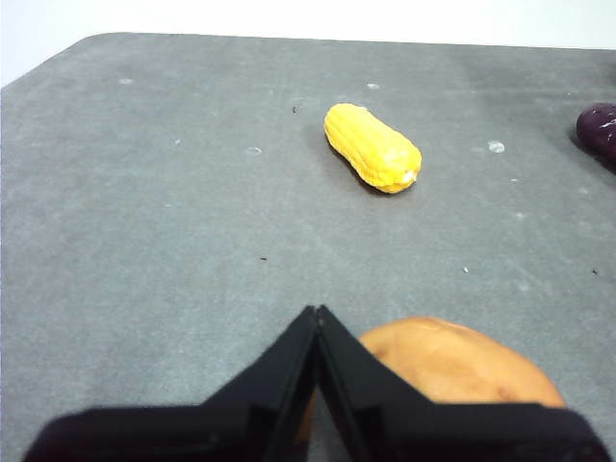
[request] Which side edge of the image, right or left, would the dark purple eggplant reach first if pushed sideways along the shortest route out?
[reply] right
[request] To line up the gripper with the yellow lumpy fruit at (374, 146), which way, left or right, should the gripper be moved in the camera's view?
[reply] right
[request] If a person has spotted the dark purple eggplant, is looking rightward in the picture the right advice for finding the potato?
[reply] no
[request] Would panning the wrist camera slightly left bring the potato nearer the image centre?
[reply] no
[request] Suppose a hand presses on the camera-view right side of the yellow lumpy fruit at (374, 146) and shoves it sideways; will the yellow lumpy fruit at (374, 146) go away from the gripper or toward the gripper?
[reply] toward the gripper
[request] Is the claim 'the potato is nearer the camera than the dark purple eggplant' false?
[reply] no
